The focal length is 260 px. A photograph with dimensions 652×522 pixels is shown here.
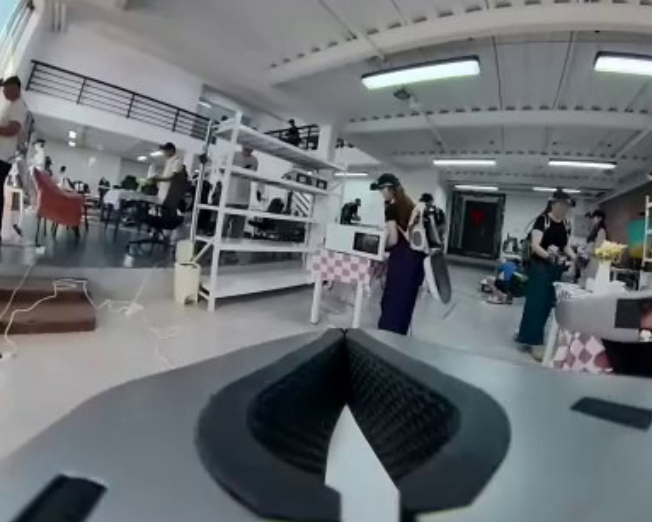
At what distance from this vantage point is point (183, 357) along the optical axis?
1.626 m

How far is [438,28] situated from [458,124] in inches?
76.18

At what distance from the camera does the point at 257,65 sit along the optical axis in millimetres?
2561

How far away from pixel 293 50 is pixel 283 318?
9.503 feet

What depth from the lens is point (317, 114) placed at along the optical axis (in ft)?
11.885

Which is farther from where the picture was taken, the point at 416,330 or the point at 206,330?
the point at 416,330

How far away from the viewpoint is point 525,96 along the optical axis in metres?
2.193

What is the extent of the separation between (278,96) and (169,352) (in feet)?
10.544

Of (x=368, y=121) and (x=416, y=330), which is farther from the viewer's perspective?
(x=368, y=121)

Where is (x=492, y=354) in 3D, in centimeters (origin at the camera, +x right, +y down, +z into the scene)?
(149.8, 91.8, 210.1)

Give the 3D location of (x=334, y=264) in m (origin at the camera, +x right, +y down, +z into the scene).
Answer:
(0.075, 0.033, 2.317)

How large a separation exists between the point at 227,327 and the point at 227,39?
2.960 m

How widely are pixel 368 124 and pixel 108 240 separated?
4406mm

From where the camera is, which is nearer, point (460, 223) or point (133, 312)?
point (133, 312)

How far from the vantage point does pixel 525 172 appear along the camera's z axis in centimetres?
413.5

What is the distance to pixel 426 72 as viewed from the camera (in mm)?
1762

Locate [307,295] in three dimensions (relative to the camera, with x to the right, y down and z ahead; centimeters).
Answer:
(-24.6, 45.0, 340.8)

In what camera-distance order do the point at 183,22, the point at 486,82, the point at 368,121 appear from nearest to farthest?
the point at 183,22 → the point at 486,82 → the point at 368,121

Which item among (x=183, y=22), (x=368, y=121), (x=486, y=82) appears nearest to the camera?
(x=183, y=22)

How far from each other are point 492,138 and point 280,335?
453.5cm

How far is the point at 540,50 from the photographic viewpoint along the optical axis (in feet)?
4.572

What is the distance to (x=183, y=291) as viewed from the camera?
7.926 feet

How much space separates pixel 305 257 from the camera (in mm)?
4072
